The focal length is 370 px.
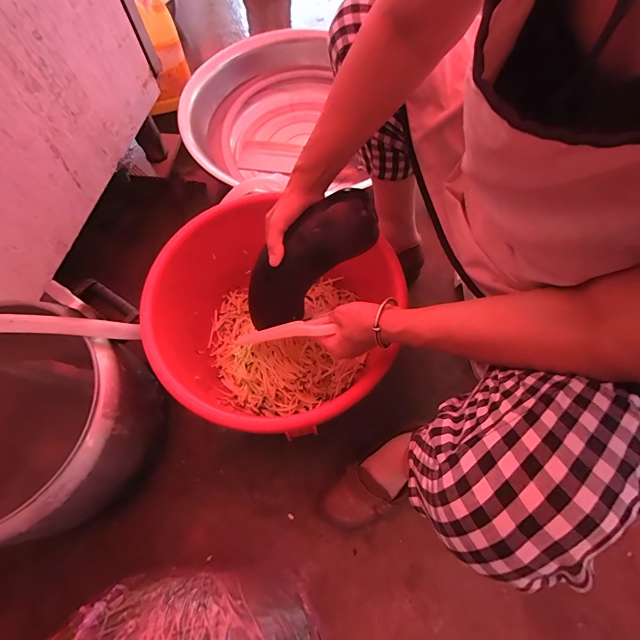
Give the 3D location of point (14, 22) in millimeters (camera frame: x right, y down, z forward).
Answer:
(-439, -427, 532)

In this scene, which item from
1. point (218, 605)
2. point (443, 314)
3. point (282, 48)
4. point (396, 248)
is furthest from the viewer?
point (282, 48)

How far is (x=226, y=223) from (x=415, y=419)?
0.498m

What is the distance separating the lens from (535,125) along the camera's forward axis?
0.161m

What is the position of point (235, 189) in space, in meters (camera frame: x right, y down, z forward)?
(-0.165, -0.255, 0.724)

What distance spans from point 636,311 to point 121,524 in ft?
2.565

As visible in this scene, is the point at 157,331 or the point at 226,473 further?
the point at 226,473

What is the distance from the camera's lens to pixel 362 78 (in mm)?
407

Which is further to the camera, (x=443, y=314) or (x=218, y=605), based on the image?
(x=218, y=605)

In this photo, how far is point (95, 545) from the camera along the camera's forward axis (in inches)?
25.30

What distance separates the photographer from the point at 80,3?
24.95 inches

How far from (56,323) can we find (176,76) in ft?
2.735

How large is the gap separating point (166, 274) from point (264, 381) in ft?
0.822

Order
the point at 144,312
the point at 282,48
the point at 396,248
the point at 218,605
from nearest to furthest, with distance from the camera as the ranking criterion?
the point at 218,605, the point at 144,312, the point at 396,248, the point at 282,48

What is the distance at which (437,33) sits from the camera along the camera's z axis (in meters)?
0.361

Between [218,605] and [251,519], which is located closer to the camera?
[218,605]

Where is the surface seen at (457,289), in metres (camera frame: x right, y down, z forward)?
(0.305, -0.067, 0.824)

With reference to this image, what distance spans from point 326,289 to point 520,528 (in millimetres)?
596

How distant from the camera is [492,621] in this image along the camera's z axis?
58.6 cm

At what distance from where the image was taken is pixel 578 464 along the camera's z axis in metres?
0.233

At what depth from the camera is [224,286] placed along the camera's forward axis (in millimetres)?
763

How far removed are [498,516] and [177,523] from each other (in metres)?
0.594

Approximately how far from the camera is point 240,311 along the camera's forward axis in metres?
0.800
